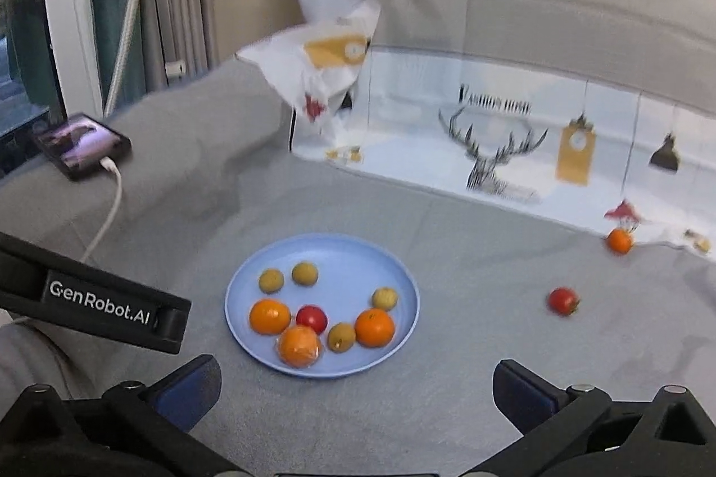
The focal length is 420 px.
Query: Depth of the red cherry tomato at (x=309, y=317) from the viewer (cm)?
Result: Around 38.5 cm.
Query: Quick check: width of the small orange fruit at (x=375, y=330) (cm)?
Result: Around 3.6 cm.
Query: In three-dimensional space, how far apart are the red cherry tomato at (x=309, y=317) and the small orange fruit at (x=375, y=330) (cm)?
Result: Around 6.2 cm.
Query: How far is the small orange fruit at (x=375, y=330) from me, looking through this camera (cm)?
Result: Around 37.8 cm.
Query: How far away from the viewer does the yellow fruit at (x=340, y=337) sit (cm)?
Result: Around 37.3 cm.
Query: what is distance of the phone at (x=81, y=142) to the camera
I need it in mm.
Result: Around 363 mm.
